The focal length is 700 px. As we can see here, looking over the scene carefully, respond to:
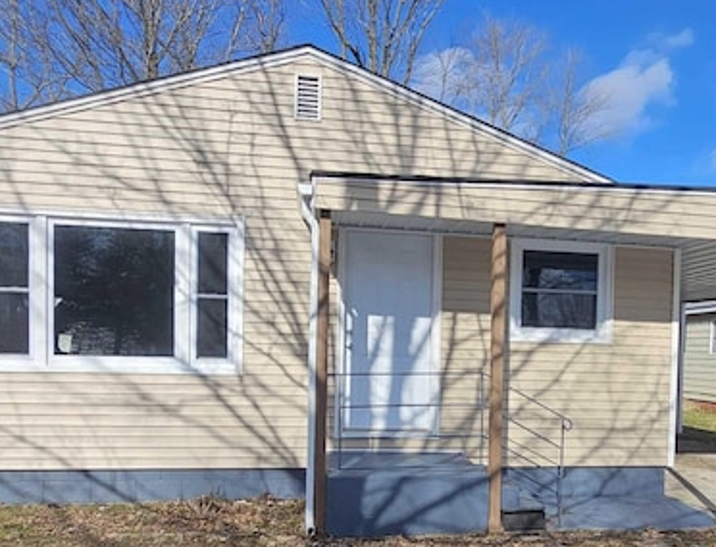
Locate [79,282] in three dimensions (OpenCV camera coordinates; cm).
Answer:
(-248, 6, 662)

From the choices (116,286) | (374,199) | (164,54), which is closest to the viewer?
(374,199)

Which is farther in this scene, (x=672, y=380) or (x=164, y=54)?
(x=164, y=54)

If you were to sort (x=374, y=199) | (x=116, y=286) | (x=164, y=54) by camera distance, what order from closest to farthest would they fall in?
(x=374, y=199) → (x=116, y=286) → (x=164, y=54)

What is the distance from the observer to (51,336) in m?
6.59

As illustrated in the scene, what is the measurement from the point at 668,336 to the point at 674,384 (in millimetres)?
486

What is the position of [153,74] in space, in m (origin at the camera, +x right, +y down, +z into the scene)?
(-4.43, -4.37, 15.51)

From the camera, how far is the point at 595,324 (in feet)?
22.6

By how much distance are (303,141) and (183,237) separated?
144cm

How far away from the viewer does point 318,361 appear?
5.35m

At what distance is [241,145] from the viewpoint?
675cm

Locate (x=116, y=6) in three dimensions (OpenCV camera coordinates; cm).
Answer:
(-521, -582, 1544)

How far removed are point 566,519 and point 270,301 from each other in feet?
11.0

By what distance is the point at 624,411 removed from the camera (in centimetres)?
691

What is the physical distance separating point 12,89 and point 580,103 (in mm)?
16747

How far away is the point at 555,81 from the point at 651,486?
717 inches

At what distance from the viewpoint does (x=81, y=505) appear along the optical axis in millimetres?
6592

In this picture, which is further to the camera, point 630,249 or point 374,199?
point 630,249

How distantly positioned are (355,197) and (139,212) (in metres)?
2.42

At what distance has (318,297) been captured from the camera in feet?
17.5

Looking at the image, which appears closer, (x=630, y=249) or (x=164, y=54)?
(x=630, y=249)

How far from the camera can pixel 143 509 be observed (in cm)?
645

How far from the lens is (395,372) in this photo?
6.86m
